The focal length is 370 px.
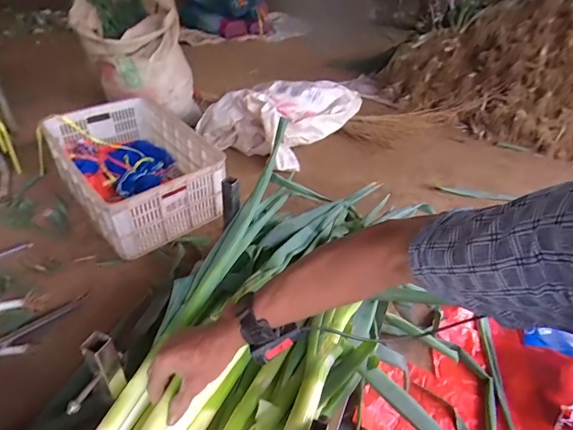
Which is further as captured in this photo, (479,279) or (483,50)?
(483,50)

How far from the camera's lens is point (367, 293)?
41.3cm

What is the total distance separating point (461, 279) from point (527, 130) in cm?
210.0

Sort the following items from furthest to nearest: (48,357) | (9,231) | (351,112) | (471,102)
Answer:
(471,102), (351,112), (9,231), (48,357)

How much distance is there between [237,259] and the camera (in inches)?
25.77

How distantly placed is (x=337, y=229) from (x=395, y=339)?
0.427 m

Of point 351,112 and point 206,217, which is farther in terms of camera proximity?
point 351,112

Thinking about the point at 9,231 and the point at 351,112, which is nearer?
the point at 9,231

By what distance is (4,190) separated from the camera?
1304mm

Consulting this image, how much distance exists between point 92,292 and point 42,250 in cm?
30.1

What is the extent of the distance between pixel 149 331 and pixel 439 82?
224.3cm

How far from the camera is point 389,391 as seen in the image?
21.89 inches

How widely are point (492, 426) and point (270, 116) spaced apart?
1.200 metres

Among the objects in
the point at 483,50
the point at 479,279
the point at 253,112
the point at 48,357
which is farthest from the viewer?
the point at 483,50

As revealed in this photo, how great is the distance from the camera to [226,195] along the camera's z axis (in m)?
0.690

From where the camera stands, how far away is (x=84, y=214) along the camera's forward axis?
128.6cm

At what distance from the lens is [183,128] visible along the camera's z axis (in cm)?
131.8

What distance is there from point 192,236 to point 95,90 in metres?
1.225

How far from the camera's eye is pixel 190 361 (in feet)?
1.488

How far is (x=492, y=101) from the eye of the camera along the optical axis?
204.4cm

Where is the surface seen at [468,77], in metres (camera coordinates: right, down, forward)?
(1.133, -0.854, 2.321)

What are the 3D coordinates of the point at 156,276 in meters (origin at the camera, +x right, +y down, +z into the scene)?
(-0.383, 0.182, 1.096)

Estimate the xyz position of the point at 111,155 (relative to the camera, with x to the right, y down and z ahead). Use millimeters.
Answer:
(-653, -224, 1395)
